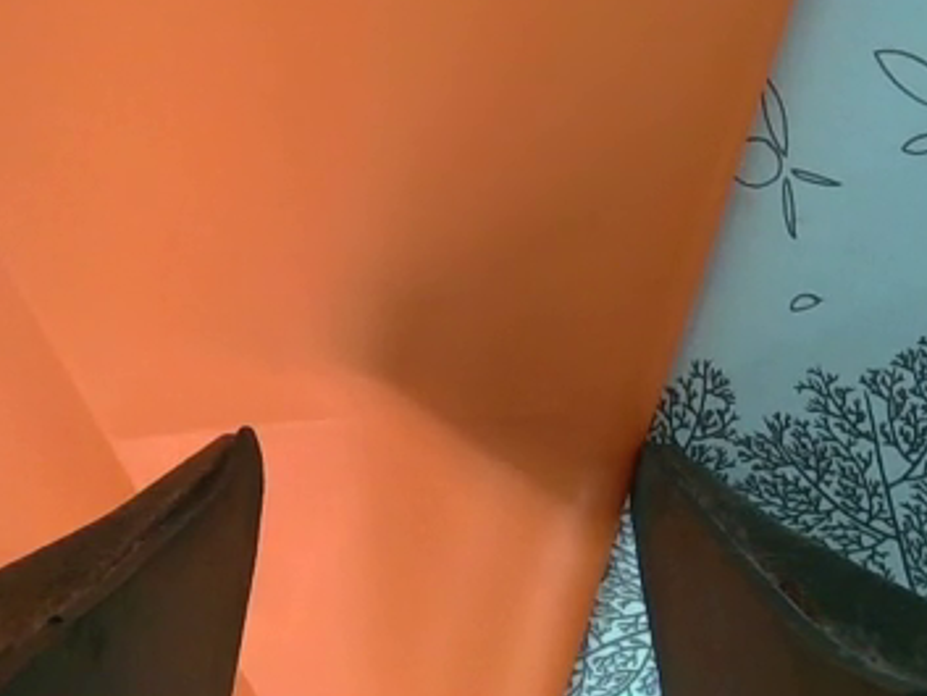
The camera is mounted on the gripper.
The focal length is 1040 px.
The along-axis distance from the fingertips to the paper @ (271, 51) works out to two inches.
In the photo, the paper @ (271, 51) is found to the left of the gripper.
